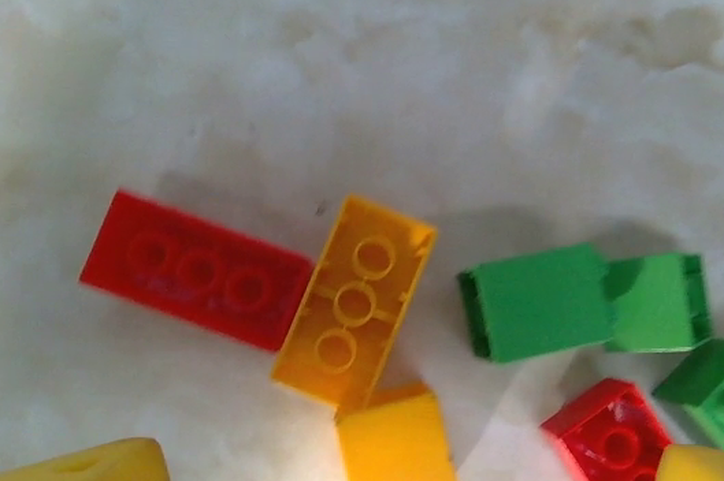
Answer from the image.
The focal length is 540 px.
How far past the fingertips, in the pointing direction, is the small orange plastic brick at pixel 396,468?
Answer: 5 cm.
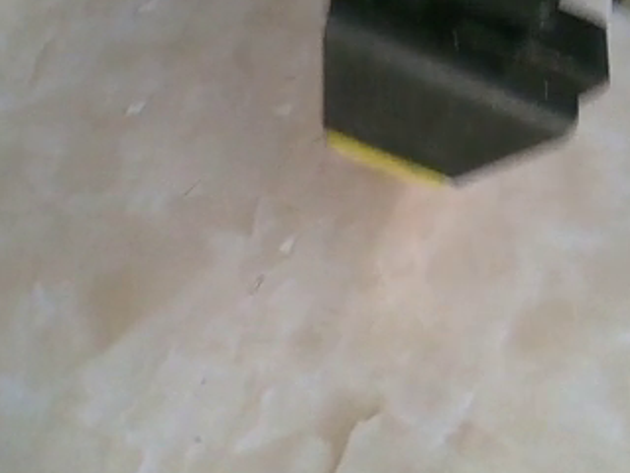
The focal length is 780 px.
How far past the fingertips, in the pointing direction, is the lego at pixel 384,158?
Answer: 10 cm.
